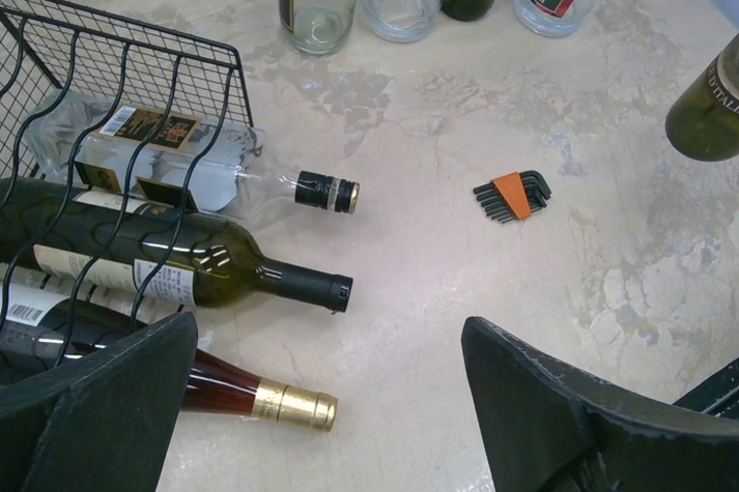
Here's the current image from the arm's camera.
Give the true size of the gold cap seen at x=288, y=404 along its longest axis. about 2.4in
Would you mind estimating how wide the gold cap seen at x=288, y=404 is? about 1.0in
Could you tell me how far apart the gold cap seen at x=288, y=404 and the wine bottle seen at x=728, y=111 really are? about 16.5in
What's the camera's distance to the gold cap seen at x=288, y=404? about 13.2in
